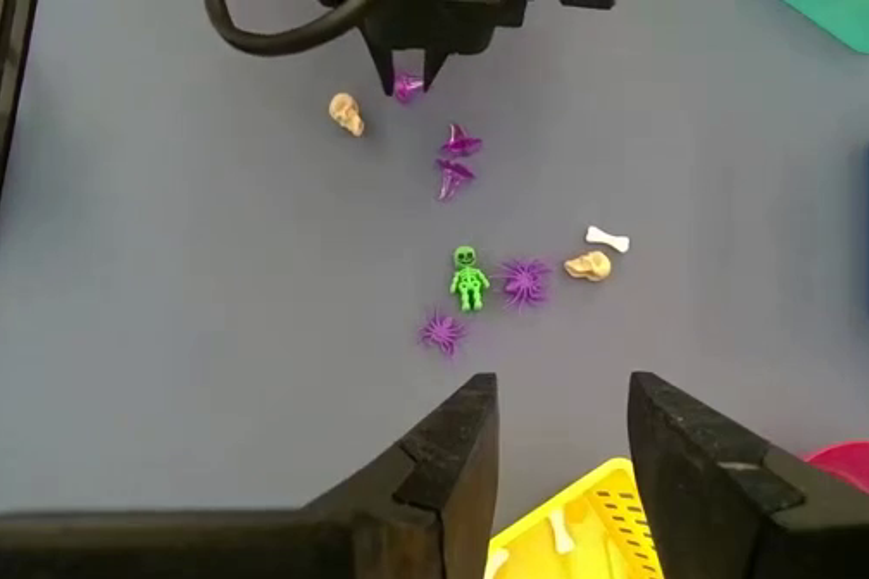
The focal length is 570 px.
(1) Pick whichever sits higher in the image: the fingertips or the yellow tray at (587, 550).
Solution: In the image, the fingertips appear higher than the yellow tray at (587, 550).
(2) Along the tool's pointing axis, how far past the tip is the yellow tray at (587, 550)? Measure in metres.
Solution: The yellow tray at (587, 550): 0.132 m.
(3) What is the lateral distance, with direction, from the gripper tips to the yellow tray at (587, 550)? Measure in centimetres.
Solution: Estimate: 2.6 cm right.
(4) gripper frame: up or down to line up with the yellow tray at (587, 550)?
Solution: Go down.
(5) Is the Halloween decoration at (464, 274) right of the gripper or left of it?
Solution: Pretty sure it's left.
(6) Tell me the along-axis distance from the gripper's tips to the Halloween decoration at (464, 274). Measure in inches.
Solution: About 7.5 in along the axis.
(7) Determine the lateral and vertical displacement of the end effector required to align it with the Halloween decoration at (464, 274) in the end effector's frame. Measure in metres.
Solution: Move 0.038 m left and 0.033 m down.
